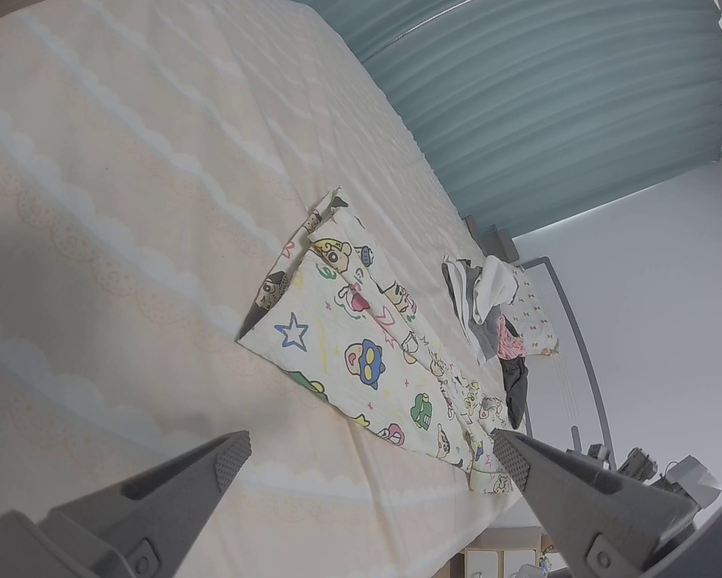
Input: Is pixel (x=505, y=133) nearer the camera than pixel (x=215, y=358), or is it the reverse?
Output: Looks like pixel (x=215, y=358).
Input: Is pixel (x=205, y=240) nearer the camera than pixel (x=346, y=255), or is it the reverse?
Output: Looks like pixel (x=205, y=240).
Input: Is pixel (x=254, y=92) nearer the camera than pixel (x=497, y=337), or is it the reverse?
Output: Looks like pixel (x=254, y=92).
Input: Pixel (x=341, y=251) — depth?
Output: About 22.4 centimeters from the camera.
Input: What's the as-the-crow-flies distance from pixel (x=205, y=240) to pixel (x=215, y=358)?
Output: Approximately 7.6 centimeters.
